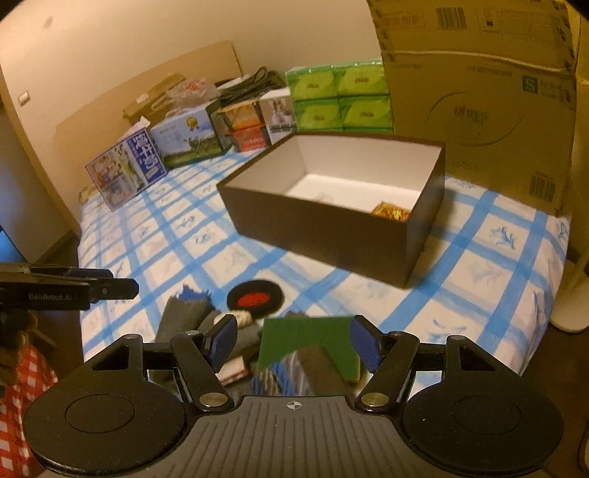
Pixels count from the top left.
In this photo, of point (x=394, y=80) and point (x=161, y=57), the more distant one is point (x=161, y=57).
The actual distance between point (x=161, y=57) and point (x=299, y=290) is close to 186.9 cm.
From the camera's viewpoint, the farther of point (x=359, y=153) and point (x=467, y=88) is point (x=359, y=153).
